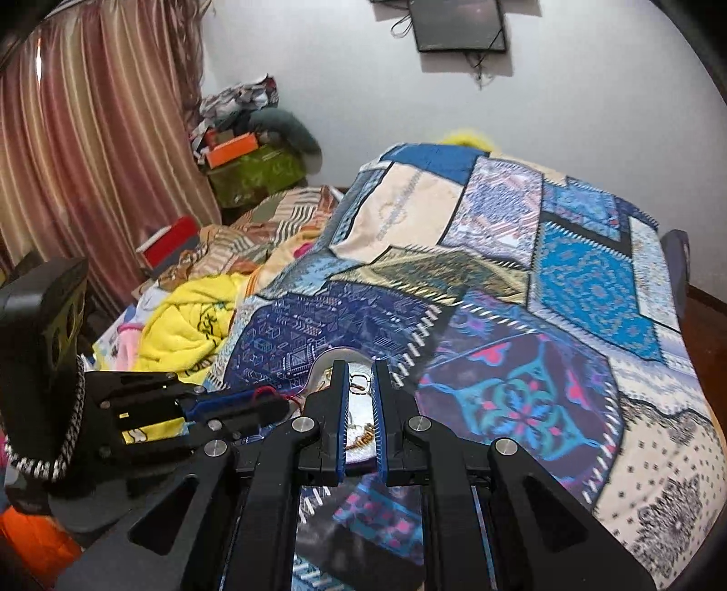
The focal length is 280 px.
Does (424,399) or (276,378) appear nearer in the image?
(424,399)

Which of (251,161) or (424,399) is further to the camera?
(251,161)

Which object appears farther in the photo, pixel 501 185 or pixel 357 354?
pixel 501 185

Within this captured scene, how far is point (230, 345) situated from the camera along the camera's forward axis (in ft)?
1.068

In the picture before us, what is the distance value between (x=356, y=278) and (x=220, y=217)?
1.655 m

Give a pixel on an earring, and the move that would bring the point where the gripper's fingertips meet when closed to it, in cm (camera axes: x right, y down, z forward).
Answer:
(359, 382), offset (0.3, 2.9, 9.0)

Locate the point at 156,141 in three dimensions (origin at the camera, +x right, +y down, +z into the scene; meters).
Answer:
(-1.219, -0.984, 1.198)

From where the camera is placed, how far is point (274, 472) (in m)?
0.058

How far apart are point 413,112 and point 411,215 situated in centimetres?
97.0

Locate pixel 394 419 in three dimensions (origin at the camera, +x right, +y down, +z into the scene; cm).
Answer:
(1.2, 3.7, 8.1)

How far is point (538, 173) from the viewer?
0.503 m

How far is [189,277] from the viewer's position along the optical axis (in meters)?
0.743

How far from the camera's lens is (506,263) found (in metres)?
0.385

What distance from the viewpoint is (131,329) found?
21.43 inches

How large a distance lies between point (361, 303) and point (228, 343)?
19.0cm

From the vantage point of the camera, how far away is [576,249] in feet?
1.291

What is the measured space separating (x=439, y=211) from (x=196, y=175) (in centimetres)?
160.7

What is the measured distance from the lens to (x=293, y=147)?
4.865ft

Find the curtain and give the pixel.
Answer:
[91, 159]
